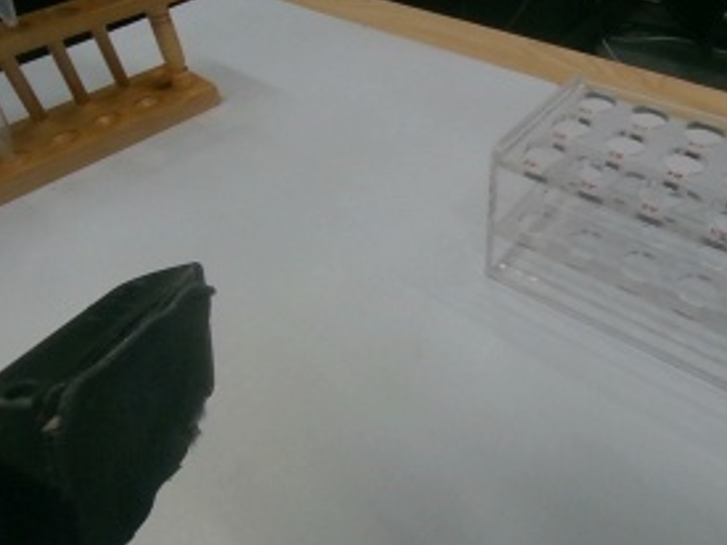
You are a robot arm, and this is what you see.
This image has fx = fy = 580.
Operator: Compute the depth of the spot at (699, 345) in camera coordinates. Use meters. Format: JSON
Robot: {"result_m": 0.231}
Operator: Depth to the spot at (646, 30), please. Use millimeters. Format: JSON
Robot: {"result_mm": 1823}
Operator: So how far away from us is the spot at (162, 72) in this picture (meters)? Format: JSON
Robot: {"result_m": 0.447}
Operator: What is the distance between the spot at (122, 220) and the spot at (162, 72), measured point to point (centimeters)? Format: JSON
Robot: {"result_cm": 16.0}
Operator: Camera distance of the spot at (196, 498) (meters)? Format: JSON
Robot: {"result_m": 0.219}
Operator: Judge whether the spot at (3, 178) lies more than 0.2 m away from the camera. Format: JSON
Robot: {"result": true}
